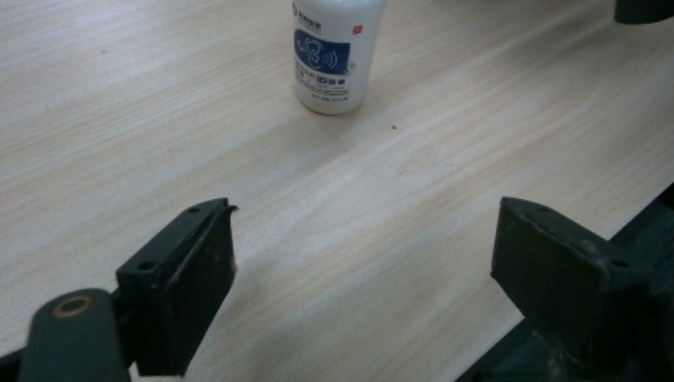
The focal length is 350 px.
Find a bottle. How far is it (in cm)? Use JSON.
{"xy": [337, 24], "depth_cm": 10.8}
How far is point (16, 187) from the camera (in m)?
0.121
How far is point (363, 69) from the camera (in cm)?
12.8
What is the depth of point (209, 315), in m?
0.075
